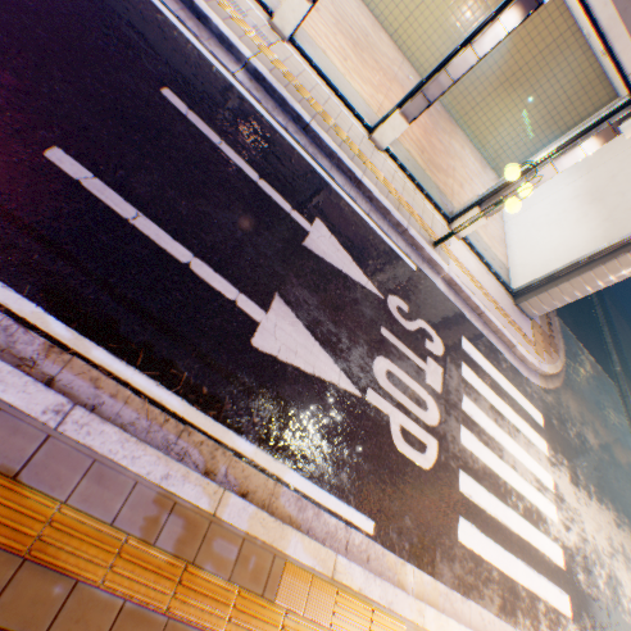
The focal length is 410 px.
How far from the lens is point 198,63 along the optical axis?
6.44 m

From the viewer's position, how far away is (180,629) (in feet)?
9.70

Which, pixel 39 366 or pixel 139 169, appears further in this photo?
pixel 139 169

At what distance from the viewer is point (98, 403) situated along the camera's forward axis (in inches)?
136

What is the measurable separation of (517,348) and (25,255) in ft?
31.5

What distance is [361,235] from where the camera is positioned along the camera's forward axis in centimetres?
745

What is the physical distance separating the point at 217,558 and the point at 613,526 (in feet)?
34.6

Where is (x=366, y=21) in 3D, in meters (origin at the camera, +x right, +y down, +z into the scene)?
(1.65, -9.31, 13.03)

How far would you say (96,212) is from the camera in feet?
13.9

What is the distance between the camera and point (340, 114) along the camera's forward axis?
28.2 ft

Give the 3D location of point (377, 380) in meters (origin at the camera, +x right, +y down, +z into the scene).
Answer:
(0.93, 0.95, 5.96)

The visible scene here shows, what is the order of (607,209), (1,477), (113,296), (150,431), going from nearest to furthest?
(1,477) → (150,431) → (113,296) → (607,209)

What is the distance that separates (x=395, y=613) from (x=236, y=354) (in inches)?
125

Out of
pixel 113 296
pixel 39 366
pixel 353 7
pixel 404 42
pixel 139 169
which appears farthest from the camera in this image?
pixel 404 42

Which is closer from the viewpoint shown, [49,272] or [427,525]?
[49,272]

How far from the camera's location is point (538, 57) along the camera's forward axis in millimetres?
13074

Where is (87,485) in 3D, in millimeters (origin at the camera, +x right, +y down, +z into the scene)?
(-1597, 1203, 2996)

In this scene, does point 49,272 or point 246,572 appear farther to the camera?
point 49,272

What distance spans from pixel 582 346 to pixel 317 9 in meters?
14.0

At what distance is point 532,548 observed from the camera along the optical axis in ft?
22.0

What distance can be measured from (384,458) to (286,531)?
6.38 ft

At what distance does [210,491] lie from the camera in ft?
11.5

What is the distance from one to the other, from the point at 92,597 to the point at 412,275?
6869mm
